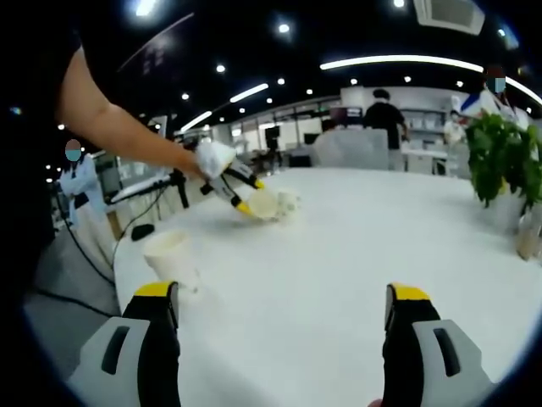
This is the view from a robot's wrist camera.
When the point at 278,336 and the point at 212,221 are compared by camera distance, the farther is the point at 212,221.
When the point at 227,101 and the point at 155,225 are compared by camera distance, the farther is the point at 227,101.
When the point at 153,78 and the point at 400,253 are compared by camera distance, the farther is the point at 153,78.
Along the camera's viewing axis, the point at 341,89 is 423.4 centimeters out.
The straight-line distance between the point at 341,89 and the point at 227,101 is 342.6 centimeters.
